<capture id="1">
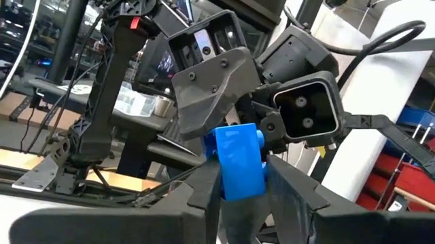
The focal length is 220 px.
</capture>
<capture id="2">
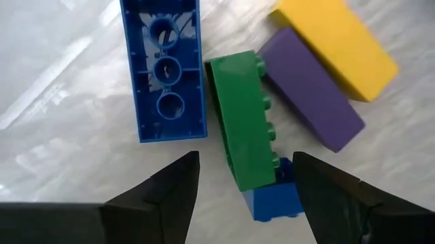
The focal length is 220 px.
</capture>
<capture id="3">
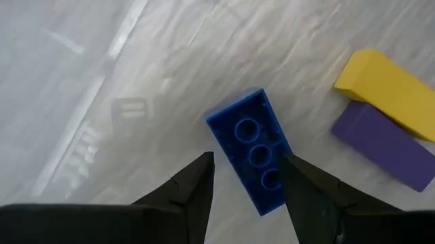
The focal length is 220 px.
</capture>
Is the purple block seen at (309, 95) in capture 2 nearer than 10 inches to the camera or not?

yes

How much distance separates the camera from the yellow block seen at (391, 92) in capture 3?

around 4.9 inches

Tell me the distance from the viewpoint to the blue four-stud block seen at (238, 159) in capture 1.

around 3.7 inches

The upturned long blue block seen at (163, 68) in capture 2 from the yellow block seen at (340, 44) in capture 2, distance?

around 3.6 inches

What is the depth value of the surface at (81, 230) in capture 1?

around 1.5 inches

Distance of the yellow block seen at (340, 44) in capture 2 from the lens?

around 4.4 inches

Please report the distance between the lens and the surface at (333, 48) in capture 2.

around 4.4 inches

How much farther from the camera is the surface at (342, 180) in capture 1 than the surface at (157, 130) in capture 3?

89.4 inches

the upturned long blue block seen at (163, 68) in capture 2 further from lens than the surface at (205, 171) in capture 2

no

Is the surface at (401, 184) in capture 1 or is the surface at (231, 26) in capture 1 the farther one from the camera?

the surface at (401, 184) in capture 1

